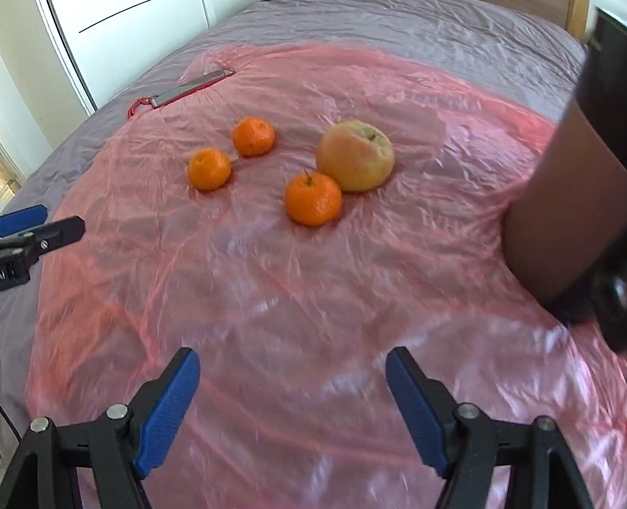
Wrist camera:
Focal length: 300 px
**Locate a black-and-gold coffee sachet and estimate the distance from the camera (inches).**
I can't spot any black-and-gold coffee sachet.

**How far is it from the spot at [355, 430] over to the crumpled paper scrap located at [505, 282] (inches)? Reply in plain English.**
The camera can't see the crumpled paper scrap from here.

